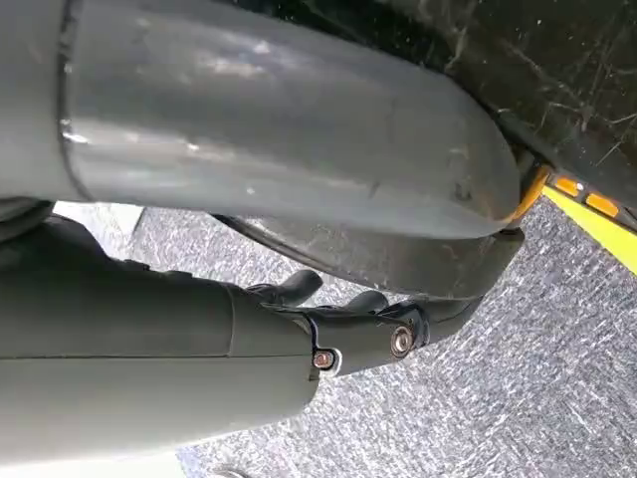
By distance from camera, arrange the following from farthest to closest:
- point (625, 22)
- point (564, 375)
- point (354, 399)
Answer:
point (354, 399)
point (564, 375)
point (625, 22)

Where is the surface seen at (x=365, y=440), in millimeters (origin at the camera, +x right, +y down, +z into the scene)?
(97, 409, 863)

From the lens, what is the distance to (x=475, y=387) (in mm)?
701

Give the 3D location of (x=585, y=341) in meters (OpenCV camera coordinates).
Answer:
(0.386, 0.147, 0.584)

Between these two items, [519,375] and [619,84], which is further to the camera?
[519,375]

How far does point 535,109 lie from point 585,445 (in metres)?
0.71

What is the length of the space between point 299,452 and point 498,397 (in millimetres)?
516

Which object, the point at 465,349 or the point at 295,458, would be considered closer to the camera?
the point at 465,349

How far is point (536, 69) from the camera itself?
0.236ft

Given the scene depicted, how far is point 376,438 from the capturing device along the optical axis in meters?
0.84

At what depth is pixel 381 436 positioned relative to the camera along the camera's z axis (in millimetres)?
838

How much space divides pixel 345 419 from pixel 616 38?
0.92 metres

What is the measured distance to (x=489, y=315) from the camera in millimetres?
675

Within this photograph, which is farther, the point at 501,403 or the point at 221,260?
the point at 221,260

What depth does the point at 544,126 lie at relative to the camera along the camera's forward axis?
79 mm

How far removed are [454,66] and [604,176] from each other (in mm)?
54

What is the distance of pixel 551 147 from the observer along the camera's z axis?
8.4cm

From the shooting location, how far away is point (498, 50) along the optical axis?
2.68 inches

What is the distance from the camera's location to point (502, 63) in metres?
0.07

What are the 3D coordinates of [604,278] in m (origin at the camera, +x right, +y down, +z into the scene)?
(0.397, 0.055, 0.560)

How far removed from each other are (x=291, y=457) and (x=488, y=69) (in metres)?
1.09

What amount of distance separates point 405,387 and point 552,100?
31.03 inches

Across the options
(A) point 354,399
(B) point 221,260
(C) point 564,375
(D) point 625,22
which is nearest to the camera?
(D) point 625,22
